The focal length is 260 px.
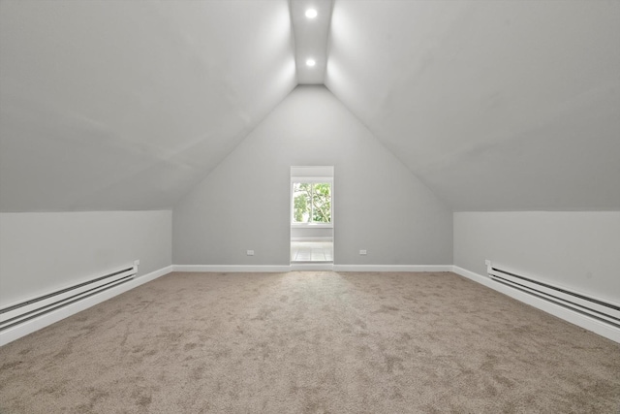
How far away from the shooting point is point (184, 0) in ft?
6.33

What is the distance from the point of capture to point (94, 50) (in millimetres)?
1630

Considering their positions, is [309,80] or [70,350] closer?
[70,350]

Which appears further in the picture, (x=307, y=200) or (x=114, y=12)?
(x=307, y=200)

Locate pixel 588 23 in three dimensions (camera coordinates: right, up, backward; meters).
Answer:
(1.42, 0.93, -1.35)

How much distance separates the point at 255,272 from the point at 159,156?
8.76 feet

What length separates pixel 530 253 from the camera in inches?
132

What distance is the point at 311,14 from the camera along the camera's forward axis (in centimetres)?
328

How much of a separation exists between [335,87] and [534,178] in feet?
10.9

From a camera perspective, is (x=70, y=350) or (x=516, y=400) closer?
(x=516, y=400)

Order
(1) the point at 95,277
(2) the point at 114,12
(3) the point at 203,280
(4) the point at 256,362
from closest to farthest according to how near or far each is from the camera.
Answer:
(2) the point at 114,12
(4) the point at 256,362
(1) the point at 95,277
(3) the point at 203,280

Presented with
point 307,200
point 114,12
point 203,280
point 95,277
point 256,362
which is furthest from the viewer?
point 307,200

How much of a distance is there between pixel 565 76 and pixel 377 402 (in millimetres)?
2295

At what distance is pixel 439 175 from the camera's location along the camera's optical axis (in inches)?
164

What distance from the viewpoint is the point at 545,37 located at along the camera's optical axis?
1532mm

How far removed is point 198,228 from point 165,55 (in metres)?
3.44

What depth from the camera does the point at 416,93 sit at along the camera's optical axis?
297cm

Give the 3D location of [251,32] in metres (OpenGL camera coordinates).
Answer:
(-0.63, 1.88, -2.84)

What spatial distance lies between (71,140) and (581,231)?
477 cm

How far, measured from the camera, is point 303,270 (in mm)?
5090

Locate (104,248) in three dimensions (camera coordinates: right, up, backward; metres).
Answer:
(-2.72, -0.55, -3.48)

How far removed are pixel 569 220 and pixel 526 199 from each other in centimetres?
43

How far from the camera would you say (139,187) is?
3492 millimetres
